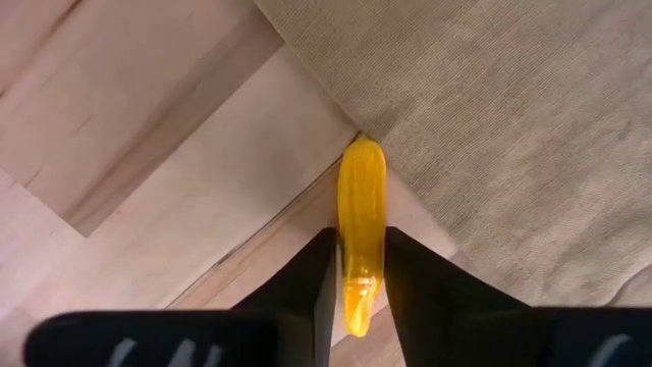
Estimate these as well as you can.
The range from the camera to the surface at (547, 88) is 10.2 cm.
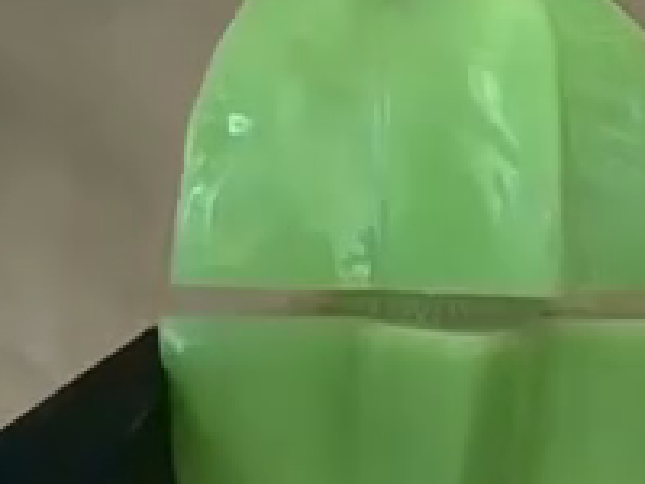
The range from the camera to the surface at (233, 372) is 9.0 cm.
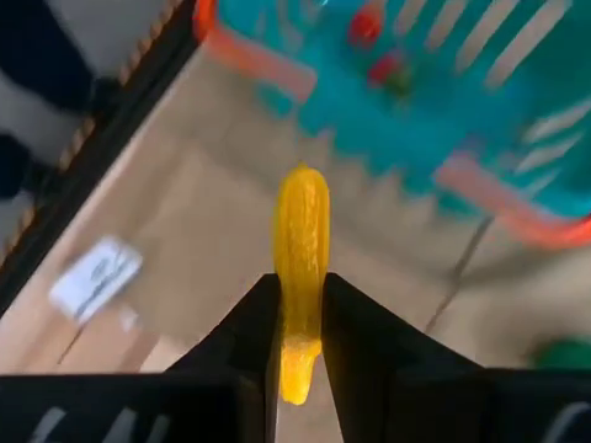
The range from the camera to the surface at (158, 67) is 28.5 cm.
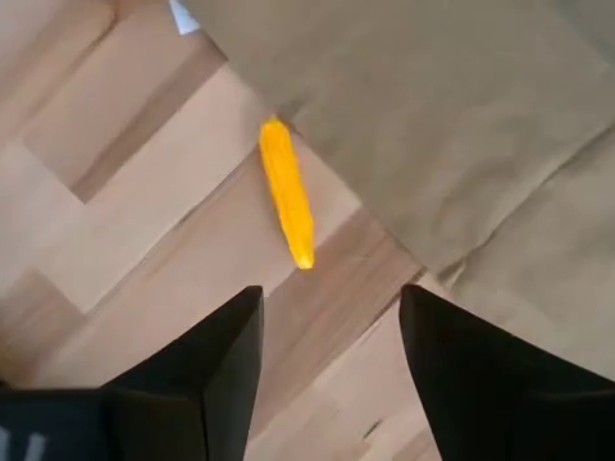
The range from the camera to the surface at (63, 369) is 19.4 cm.
